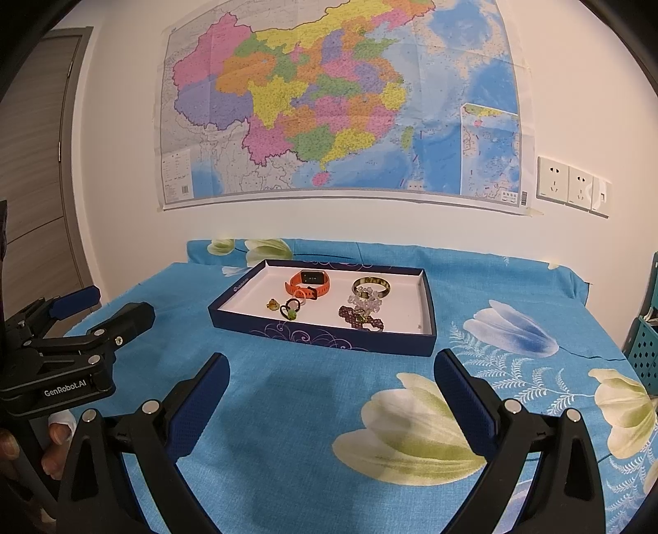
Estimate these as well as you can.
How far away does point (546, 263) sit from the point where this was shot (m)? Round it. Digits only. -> 0.40
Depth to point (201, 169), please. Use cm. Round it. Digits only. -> 53
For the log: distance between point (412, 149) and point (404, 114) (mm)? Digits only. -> 72
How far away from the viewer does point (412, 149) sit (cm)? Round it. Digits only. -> 41
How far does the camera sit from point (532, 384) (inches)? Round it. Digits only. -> 8
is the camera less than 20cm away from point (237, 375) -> No.
